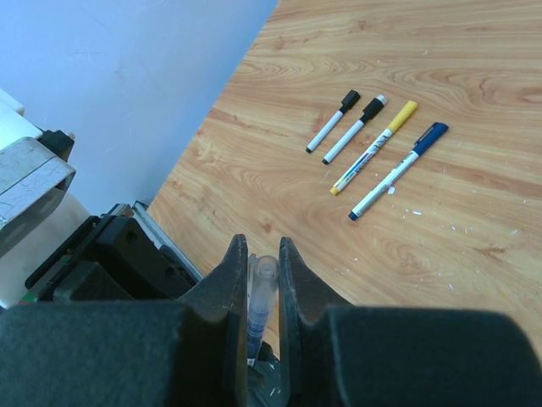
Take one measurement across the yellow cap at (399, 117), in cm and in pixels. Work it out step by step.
Real size: about 4.1 cm
Edge pixels: (390, 129), (414, 102)
Apparent size = sqrt((414 - 390)^2 + (129 - 102)^2) = 36 px
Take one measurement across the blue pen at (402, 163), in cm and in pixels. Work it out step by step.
Real size: about 13.9 cm
Edge pixels: (349, 217), (443, 124)
Apparent size = sqrt((443 - 349)^2 + (217 - 124)^2) = 132 px
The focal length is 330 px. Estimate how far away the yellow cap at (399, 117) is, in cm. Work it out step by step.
Distance from the camera = focal length * real size / apparent size = 330 * 4.1 / 36 = 37.6 cm
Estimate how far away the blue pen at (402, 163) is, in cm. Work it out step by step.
Distance from the camera = focal length * real size / apparent size = 330 * 13.9 / 132 = 34.8 cm
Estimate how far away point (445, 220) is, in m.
0.31
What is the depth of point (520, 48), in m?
0.34
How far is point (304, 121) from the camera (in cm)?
50.3
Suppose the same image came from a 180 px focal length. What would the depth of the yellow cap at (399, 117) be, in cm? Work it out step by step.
Distance from the camera = focal length * real size / apparent size = 180 * 4.1 / 36 = 20.5 cm
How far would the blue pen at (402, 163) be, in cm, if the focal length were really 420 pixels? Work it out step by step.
Distance from the camera = focal length * real size / apparent size = 420 * 13.9 / 132 = 44.2 cm
